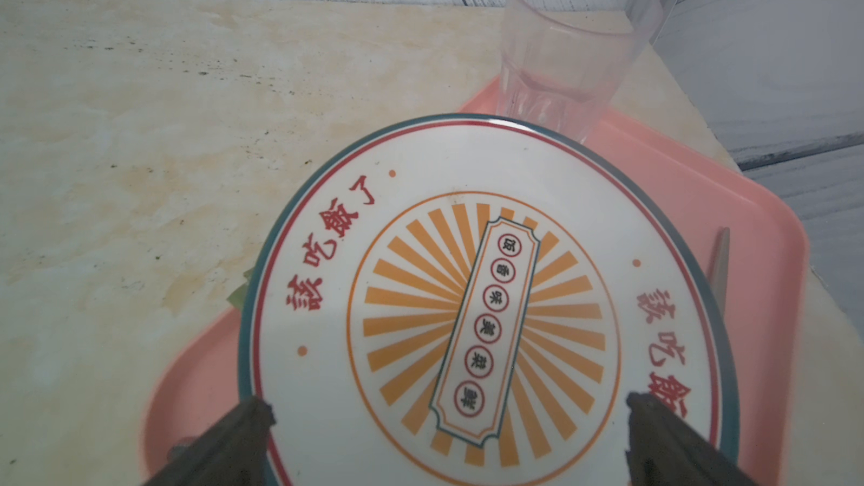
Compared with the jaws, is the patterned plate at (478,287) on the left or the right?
Right

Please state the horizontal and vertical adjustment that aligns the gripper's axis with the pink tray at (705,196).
Right 16.8 centimeters / down 2.3 centimeters

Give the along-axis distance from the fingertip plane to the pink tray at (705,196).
~15.5 centimeters

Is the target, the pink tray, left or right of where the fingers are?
Right

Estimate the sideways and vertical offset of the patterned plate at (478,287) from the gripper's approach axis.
Right 1.2 centimeters / down 2.8 centimeters

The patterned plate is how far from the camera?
~17.4 centimeters

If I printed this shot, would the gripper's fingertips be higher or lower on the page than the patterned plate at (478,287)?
Lower

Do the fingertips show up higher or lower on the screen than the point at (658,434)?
Higher

